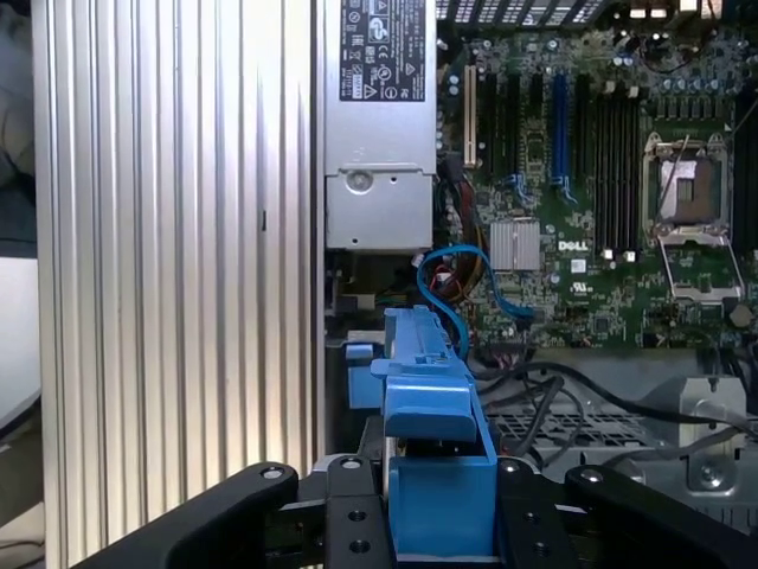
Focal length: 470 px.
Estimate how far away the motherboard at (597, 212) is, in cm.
41.9
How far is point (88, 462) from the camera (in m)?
0.445
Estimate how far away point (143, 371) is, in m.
0.444
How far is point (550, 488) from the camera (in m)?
0.109
